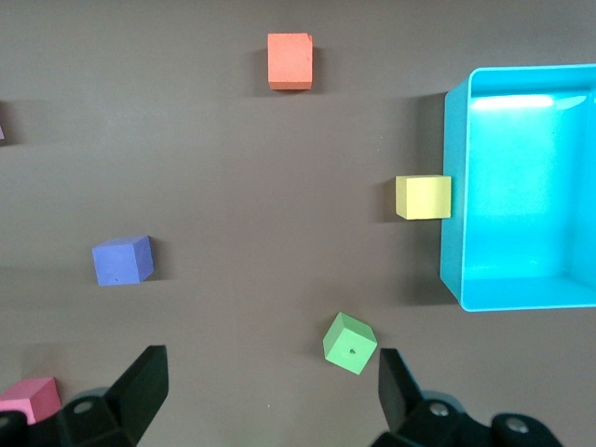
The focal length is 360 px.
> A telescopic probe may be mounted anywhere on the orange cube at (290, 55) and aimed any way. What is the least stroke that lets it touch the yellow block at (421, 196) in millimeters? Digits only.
179
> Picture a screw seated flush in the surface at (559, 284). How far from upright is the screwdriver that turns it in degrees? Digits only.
86
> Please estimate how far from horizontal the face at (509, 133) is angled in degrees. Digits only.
1
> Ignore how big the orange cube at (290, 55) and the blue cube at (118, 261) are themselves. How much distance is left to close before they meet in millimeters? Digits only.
297
